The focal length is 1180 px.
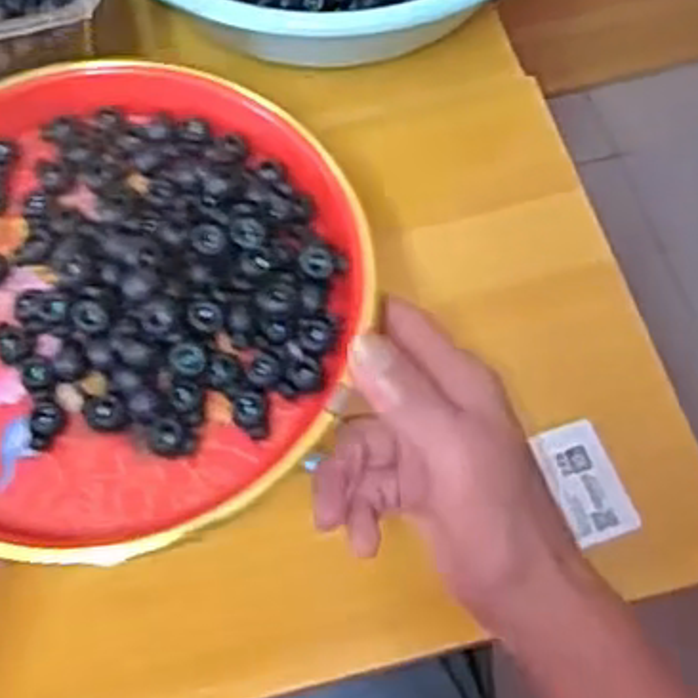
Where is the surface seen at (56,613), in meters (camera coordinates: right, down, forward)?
(-0.142, 0.127, 0.574)

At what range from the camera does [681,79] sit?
4.132 ft

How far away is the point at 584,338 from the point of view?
61.2cm

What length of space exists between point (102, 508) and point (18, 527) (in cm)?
3.2

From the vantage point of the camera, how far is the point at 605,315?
621 millimetres

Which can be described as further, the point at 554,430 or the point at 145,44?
the point at 145,44

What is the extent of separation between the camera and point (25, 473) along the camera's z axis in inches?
17.61

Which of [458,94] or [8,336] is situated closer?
[8,336]

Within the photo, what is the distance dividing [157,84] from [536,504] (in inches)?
9.49

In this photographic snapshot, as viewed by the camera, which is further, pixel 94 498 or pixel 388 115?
pixel 388 115

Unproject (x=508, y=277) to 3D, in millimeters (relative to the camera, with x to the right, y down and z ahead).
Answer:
(84, -38, 631)

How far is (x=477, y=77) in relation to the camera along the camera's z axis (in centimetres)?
68.5

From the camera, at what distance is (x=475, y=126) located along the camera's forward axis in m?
0.670

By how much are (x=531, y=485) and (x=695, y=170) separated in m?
0.851

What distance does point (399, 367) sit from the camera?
44.6 centimetres

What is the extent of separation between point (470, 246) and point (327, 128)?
0.108m

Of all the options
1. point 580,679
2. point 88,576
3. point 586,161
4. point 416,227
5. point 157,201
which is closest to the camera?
point 580,679

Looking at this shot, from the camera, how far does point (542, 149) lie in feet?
2.189

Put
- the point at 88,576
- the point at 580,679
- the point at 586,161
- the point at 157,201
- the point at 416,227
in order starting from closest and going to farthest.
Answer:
the point at 580,679, the point at 157,201, the point at 88,576, the point at 416,227, the point at 586,161

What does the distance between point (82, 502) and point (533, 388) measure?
0.249 metres

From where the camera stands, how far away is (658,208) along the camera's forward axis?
121.1 cm

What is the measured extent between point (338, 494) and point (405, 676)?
0.160 m

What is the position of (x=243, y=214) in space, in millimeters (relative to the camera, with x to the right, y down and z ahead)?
(-43, -55, 475)
